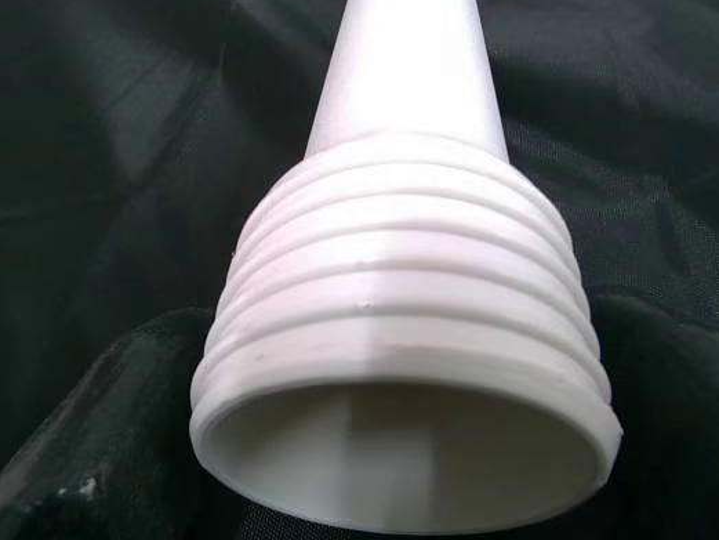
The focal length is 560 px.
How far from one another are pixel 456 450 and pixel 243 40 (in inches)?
5.83

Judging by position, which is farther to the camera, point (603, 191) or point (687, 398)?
point (603, 191)

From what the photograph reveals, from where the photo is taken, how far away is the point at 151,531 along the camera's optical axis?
6.4 centimetres

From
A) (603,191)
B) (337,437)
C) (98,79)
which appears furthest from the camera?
(98,79)

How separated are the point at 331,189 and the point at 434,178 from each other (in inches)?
0.48

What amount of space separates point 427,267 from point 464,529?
0.128 ft

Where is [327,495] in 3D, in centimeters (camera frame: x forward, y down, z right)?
(7.9, 3.2, -0.4)

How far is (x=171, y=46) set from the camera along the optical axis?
0.180m

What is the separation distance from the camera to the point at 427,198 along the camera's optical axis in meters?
0.063

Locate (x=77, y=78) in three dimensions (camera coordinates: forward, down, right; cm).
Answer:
(17.5, -6.0, -8.9)

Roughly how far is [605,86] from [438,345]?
0.116m

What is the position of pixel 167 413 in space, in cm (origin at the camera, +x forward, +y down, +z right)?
(6.7, 1.7, -2.3)

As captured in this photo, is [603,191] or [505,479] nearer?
[505,479]

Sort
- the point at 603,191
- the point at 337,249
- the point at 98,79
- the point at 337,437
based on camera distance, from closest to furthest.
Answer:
the point at 337,249 < the point at 337,437 < the point at 603,191 < the point at 98,79

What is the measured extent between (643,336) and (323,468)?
1.86 inches

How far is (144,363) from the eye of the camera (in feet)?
0.226

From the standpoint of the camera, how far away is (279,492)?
0.077m

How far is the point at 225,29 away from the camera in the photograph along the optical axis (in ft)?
0.606

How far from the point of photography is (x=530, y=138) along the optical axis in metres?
0.141

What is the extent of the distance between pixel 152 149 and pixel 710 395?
0.143m

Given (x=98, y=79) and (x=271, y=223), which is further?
(x=98, y=79)

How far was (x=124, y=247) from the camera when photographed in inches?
5.44

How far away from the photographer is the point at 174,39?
0.603 feet
